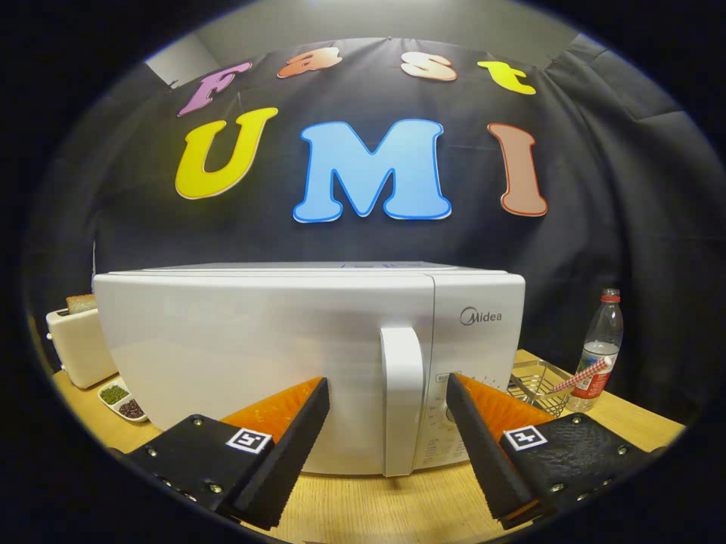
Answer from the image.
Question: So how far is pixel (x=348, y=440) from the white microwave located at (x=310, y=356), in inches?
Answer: Approximately 3.2 inches

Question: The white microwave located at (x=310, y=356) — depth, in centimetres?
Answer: Approximately 13.1 centimetres

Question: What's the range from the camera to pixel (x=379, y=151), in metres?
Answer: Approximately 0.487 metres

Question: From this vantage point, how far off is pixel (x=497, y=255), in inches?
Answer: Approximately 18.8 inches

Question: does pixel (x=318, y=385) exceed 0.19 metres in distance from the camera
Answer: No

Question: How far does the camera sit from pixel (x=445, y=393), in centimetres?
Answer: Approximately 13.5 centimetres

